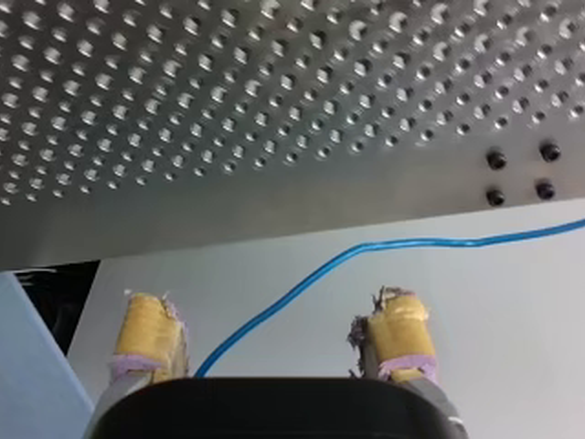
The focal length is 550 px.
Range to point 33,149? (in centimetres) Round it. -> 34
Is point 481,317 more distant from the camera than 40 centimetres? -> Yes.
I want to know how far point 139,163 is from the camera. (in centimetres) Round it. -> 34
